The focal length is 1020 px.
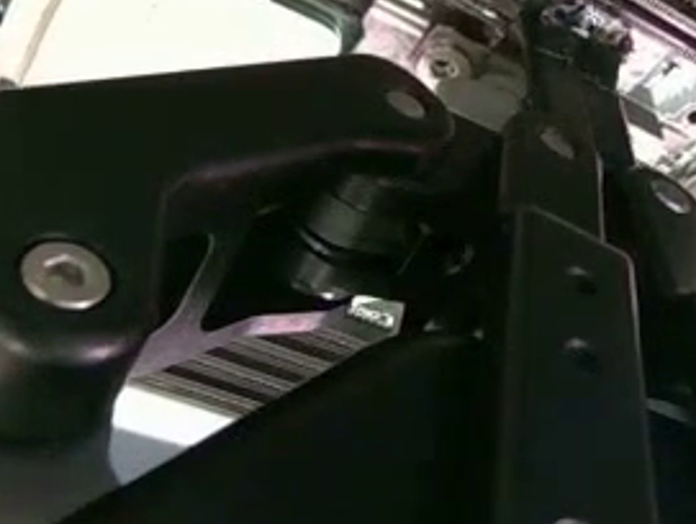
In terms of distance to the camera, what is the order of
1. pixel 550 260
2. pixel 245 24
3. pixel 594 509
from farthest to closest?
pixel 245 24 > pixel 550 260 > pixel 594 509

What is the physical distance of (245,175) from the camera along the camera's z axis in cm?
9.3

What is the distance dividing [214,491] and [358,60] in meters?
0.058

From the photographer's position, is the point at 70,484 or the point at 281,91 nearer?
the point at 70,484

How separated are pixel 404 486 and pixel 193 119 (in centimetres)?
3.9

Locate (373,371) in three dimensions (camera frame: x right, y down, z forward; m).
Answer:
(0.002, 0.009, 0.084)

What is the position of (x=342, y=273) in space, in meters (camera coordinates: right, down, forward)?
(0.000, 0.001, 0.110)

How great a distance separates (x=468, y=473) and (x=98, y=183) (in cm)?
3.6

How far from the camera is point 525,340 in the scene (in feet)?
0.270

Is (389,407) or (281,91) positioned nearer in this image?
(389,407)

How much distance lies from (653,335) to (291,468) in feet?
0.155

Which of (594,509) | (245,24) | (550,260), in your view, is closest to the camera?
(594,509)

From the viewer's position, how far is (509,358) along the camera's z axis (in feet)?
0.262

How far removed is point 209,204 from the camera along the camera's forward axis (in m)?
0.092

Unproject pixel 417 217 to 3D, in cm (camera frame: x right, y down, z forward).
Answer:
(0.8, -0.5, 11.0)

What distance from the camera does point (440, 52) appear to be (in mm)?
150

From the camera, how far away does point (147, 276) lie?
0.256 feet

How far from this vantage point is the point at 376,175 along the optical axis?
10.6 cm

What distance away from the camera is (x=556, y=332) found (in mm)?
84

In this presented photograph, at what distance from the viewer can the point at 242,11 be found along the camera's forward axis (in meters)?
0.145

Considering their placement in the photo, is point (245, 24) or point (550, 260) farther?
point (245, 24)

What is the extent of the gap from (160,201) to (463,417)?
3.0 centimetres
